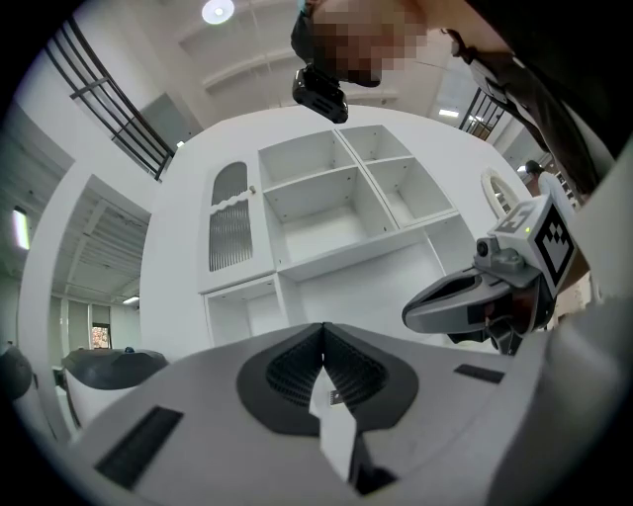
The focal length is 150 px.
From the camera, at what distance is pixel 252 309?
65.2 centimetres

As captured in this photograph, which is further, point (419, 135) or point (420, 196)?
point (419, 135)

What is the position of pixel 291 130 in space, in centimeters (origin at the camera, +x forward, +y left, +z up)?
(103.6, 23.0, 102.5)

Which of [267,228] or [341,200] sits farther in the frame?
[341,200]

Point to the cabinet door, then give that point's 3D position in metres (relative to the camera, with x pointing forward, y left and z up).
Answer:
(229, 227), at (0.490, 0.321, 0.091)

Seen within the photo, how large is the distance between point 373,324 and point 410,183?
27.03 inches

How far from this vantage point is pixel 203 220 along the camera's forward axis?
0.511 m

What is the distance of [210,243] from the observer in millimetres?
478

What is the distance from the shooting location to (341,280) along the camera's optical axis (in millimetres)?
660

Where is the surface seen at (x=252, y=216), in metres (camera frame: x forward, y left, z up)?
(0.488, 0.230, 0.125)

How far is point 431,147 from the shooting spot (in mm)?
876

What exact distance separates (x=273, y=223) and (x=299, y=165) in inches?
17.97

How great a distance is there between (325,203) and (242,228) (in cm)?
40.6

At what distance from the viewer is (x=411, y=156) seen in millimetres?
527

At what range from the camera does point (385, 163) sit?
54.1 centimetres

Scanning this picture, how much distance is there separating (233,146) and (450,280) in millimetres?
1637

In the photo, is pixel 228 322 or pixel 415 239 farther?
pixel 415 239

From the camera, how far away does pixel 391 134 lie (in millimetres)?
599
